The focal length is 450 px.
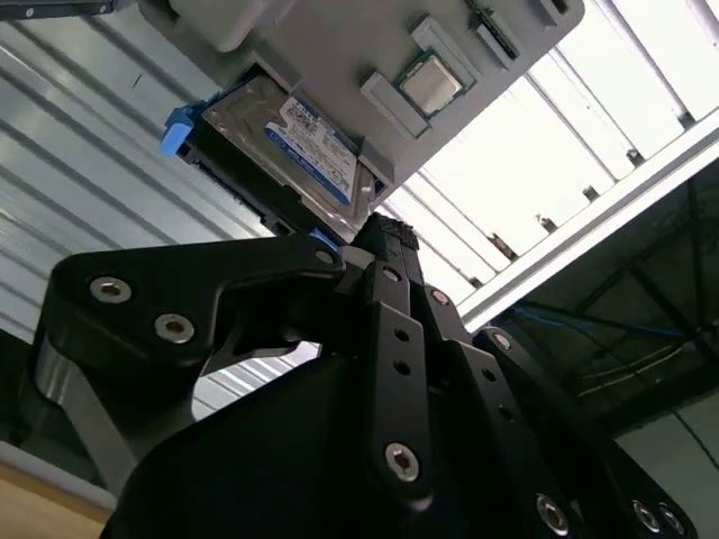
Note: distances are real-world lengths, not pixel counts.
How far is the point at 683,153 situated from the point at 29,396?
418 millimetres

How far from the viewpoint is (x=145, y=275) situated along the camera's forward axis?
0.08 meters

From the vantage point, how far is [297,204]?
0.671 ft

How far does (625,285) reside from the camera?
4.358 ft

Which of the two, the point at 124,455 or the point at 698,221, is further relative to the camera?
the point at 698,221

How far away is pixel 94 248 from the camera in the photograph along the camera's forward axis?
1.340ft

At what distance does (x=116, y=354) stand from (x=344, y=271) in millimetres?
58

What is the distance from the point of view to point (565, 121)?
1.083 ft

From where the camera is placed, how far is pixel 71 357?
0.231 ft

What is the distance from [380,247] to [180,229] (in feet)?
0.97

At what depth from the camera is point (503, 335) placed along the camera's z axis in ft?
0.40

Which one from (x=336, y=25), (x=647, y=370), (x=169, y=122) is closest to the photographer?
(x=169, y=122)

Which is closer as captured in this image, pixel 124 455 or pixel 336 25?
pixel 124 455

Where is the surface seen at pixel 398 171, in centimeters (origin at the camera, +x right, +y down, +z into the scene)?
(3.2, -7.5, 34.7)

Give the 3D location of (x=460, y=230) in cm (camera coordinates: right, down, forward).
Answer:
(8.8, -3.1, 38.1)

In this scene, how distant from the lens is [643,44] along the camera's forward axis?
0.30 m

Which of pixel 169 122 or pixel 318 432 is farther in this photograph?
pixel 169 122

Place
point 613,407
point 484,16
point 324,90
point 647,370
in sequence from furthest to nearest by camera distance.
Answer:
point 613,407
point 647,370
point 324,90
point 484,16

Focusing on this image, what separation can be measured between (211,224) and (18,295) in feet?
0.75

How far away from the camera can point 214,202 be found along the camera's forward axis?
377mm

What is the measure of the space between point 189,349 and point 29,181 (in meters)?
0.40

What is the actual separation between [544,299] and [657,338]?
414 mm

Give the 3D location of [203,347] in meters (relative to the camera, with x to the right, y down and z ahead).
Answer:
(-0.025, 0.013, 0.072)
